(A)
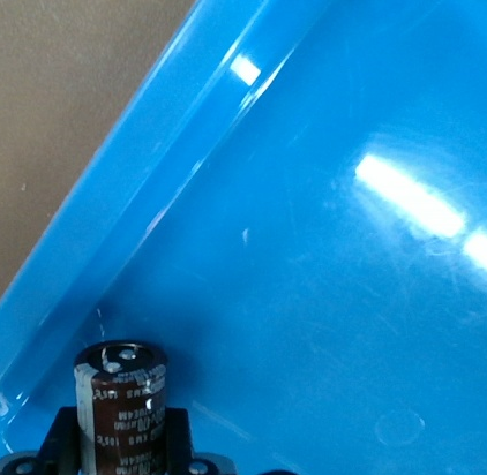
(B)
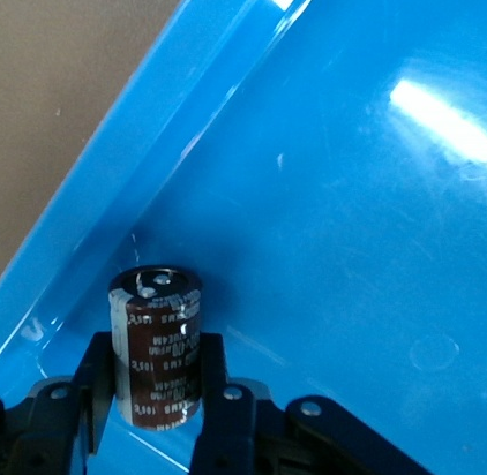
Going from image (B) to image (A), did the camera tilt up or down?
up

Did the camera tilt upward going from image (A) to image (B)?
no

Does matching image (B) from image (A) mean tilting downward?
yes

